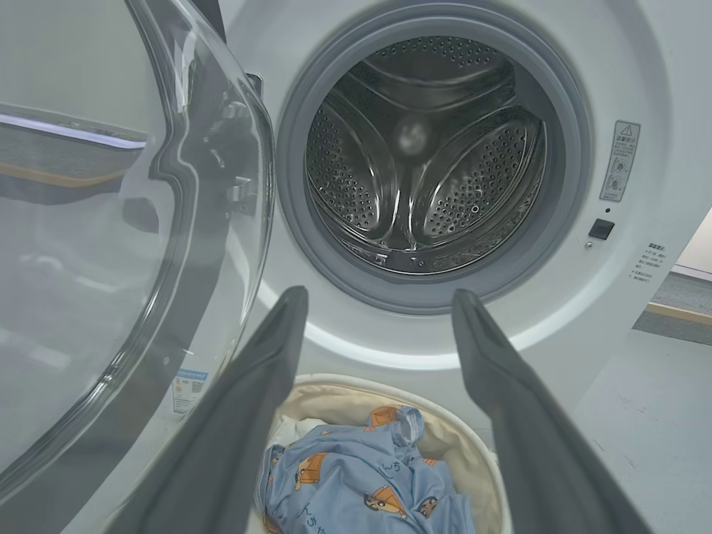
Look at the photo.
> does the surface at (445, 159) sit further than 50 cm away from the lens
(Y/N)
Y
> Report the depth value at the surface at (675, 122). Answer in cm.
29.2 cm
> which one closer to camera, the clothes at pixel (361, 482) or the drum at pixel (427, 156)?
the clothes
> Depth check: is the surface at (402, 360) in front of the surface at (637, 466) from the camera's point of view? (Y/N)
Y
> The surface at (345, 391) is how far from the camera in cm?
46.2 cm
> Distance, the drum at pixel (427, 156) to the surface at (445, 159) in cm?
3.3 cm
> Depth to the surface at (686, 499), please. Answer in cm.
58.6 cm
